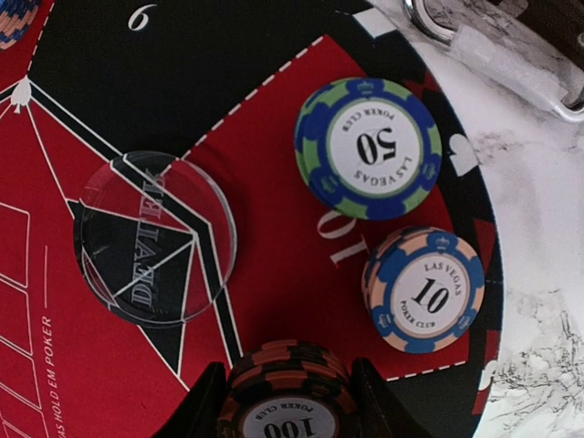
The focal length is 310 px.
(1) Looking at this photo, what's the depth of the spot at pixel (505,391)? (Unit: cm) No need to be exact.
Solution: Depth: 11 cm.
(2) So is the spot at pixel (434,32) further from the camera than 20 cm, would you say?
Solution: nope
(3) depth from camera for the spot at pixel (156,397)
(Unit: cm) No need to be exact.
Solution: It's 11 cm away.
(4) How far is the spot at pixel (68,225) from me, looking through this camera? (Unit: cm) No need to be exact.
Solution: About 11 cm.
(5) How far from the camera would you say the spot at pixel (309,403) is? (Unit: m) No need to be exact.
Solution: Roughly 0.07 m.
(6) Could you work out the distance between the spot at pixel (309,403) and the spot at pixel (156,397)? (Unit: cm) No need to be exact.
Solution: 8 cm or so.
